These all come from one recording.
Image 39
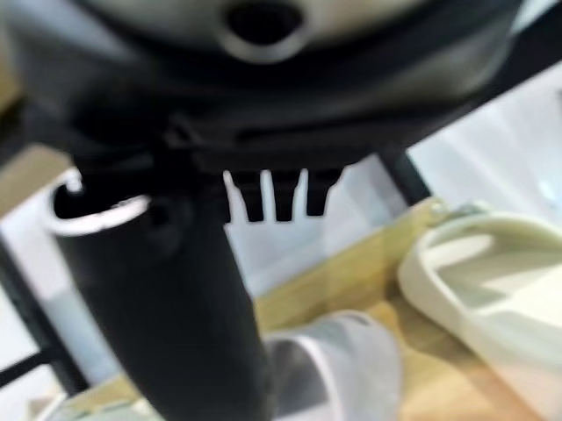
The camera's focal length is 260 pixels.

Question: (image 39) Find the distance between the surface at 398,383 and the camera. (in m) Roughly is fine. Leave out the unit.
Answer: 0.18

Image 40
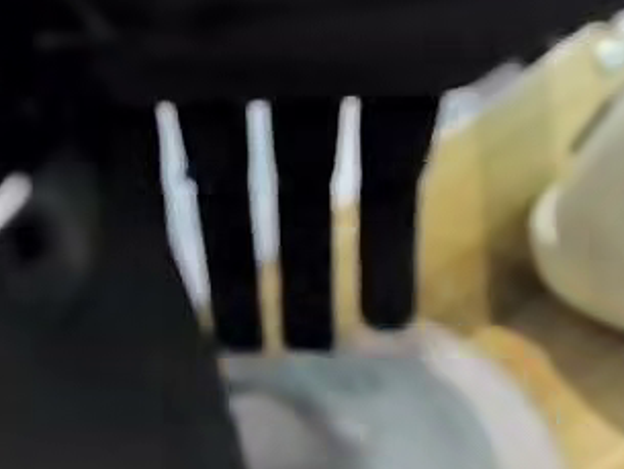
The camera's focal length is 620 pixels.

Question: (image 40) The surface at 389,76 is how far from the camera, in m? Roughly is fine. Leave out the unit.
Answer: 0.06

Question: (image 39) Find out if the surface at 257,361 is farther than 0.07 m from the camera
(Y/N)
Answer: Y

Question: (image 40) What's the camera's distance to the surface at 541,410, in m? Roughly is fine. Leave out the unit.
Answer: 0.17

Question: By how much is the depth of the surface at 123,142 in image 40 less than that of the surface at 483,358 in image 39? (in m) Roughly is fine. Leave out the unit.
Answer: 0.08

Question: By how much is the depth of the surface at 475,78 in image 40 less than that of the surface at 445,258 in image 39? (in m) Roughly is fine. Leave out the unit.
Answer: 0.12

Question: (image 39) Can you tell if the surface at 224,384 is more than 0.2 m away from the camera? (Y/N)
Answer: N

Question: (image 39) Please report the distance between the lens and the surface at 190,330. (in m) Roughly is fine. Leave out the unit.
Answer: 0.07

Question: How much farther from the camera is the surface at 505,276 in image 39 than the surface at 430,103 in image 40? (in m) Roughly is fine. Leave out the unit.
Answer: 0.05

